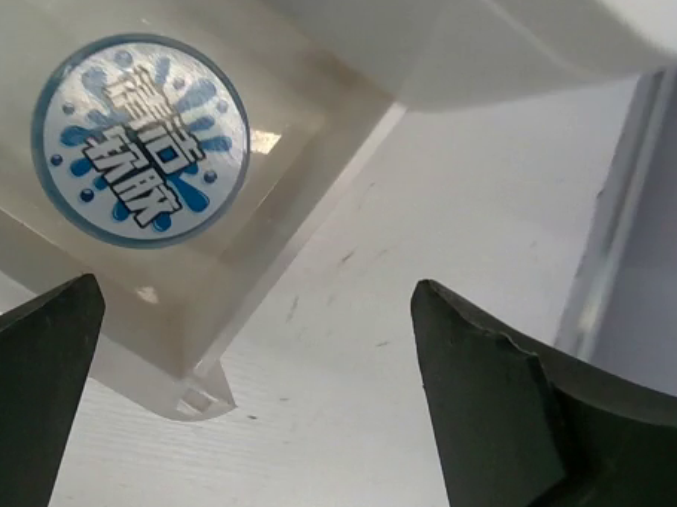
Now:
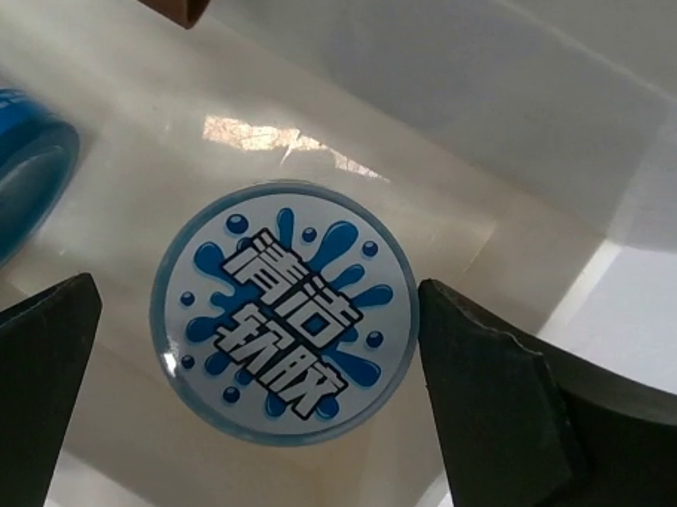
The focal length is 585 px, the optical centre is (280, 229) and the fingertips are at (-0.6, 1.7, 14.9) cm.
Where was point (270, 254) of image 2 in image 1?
[144, 91]
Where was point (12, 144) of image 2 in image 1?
out of view
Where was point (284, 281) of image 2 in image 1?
[151, 115]
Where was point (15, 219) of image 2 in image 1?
out of view
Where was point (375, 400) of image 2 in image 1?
[200, 224]
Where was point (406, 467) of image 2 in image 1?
[227, 291]
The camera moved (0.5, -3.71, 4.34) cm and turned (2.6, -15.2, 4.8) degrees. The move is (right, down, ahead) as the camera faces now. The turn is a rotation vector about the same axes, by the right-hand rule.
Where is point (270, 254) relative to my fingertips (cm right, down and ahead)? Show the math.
In image 1: (144, 91)
Lens distortion: small
With the camera's turn undone = (144, 91) rotated by (-2.6, 15.2, -4.8) degrees = (292, 127)
Parallax in y = 127 - 254 = -127 px
Pixels from centre = 127 - 229 = -102 px
Depth = (focal length * move down - pixels from centre * move ahead) / parallax = (585 * (-3.71) - (-102) * 4.34) / (-127) = (-2170.35 - (-442.68)) / (-127) = -1727.67 / (-127) = 13.6 cm
Right of the camera = (x - centre x) * depth / focal length = (270 - 280) * 13.6 / 585 = -0.2 cm
Down from the camera = (y - centre y) * depth / focal length = (254 - 229) * 13.6 / 585 = 0.6 cm
From the fingertips = (right, down, depth) - fingertips = (-0.2, 0.6, 13.6) - (-0.6, 1.7, 14.9) = (0.4, -1.1, -1.3) cm
Between the fingers? maybe
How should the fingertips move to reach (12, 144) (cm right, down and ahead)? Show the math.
In image 1: out of view, so can't triangulate
Estimated depth ≈ 15.1 cm
Right of the camera = (x - centre x) * depth / focal length = (12 - 280) * 15.1 / 585 = -6.9 cm
Down from the camera = (y - centre y) * depth / focal length = (144 - 229) * 15.1 / 585 = -2.2 cm
From the fingertips = (right, down, depth) - fingertips = (-6.9, -2.2, 15.1) - (-0.6, 1.7, 14.9) = (-6.3, -3.9, 0.2) cm
Between the fingers? no
